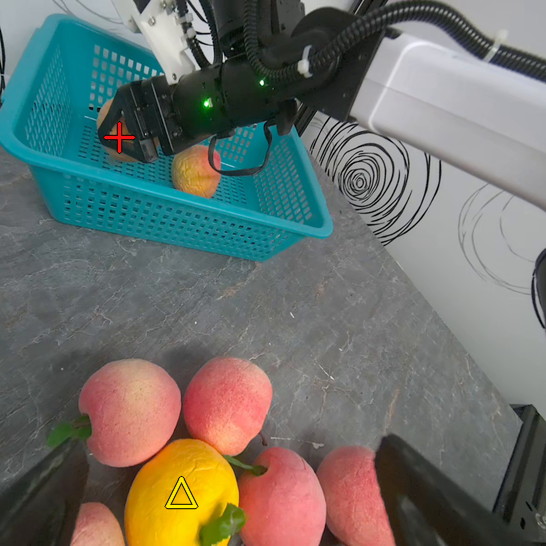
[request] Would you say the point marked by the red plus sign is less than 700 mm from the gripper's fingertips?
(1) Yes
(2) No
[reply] (1)
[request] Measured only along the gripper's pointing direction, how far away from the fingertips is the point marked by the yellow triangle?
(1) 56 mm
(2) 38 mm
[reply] (1)
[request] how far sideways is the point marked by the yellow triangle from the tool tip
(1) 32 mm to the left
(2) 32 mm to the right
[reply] (1)
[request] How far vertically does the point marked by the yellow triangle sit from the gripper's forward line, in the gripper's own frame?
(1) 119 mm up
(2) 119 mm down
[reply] (2)
